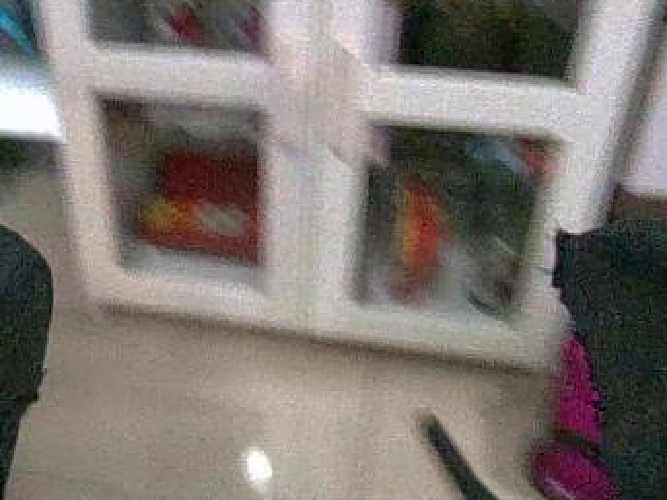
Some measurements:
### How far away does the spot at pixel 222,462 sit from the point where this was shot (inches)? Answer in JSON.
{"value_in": 40.3}

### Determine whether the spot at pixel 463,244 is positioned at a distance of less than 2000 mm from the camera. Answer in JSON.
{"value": true}

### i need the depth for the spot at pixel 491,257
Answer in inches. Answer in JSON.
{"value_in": 42.8}

